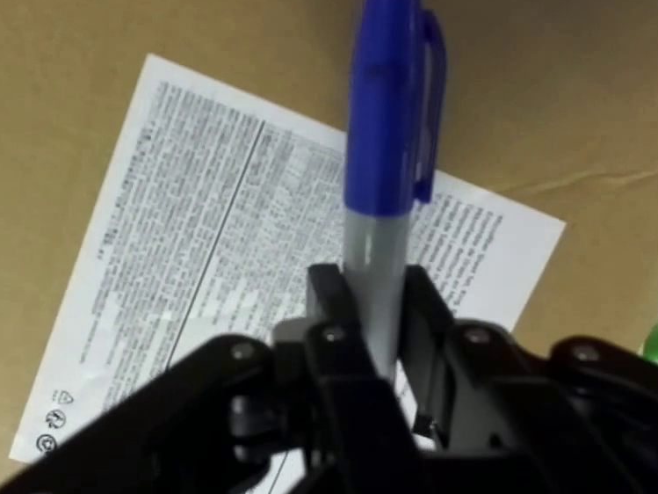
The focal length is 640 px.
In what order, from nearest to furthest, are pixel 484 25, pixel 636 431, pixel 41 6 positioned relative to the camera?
pixel 636 431 < pixel 41 6 < pixel 484 25

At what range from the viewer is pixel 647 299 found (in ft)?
0.73

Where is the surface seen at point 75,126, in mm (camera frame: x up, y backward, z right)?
(35, -181, -74)

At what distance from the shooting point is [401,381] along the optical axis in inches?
8.38

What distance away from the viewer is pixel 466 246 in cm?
21.0

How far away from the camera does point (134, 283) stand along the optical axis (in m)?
0.20

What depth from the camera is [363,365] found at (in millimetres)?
118

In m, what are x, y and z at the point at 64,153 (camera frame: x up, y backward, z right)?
(0.028, -0.182, -0.078)

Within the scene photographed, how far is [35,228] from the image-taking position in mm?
186

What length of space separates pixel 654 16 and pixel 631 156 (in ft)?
0.13

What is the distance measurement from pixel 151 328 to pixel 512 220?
11.9 cm

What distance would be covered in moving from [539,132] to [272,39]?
0.09m

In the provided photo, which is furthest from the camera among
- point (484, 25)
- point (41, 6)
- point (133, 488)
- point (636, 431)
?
point (484, 25)

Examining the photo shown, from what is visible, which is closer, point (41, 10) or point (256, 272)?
point (41, 10)

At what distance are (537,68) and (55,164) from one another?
5.72 inches

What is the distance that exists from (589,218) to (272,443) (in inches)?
5.39

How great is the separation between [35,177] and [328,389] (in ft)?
0.41

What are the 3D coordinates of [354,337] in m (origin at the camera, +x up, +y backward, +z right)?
(-0.018, -0.129, 0.005)

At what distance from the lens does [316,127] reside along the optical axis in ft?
0.63

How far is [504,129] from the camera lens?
202mm

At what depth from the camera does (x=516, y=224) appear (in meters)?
0.21

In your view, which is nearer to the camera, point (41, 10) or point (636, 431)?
point (636, 431)
